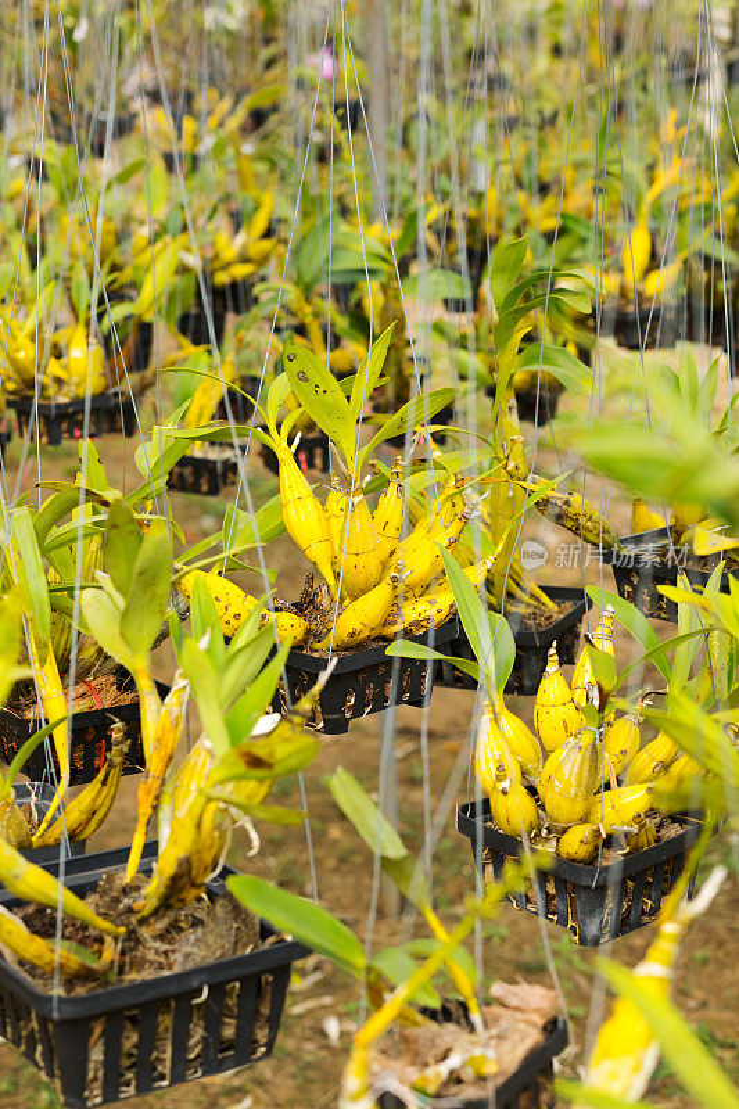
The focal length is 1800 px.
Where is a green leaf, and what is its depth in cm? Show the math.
Pixel: (481, 628)
Opposite edges: (447, 551), (506, 681)
Apparent size = √((506 − 447)² + (681 − 551)²) = 143 px
Real size ≈ 10.3 cm
Depth = focal length × real size ÷ apparent size = 1800 × 10.3 ÷ 143 = 129.7 cm
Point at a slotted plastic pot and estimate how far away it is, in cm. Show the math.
Pixel: (587, 885)
Opposite edges: (473, 857), (689, 893)
Apparent size = √((689 − 473)² + (893 − 857)²) = 219 px
Real size ≈ 15.1 cm
Depth = focal length × real size ÷ apparent size = 1800 × 15.1 ÷ 219 = 124.1 cm
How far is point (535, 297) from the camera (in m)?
1.531
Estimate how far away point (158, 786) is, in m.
1.143
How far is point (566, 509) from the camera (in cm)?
165.1
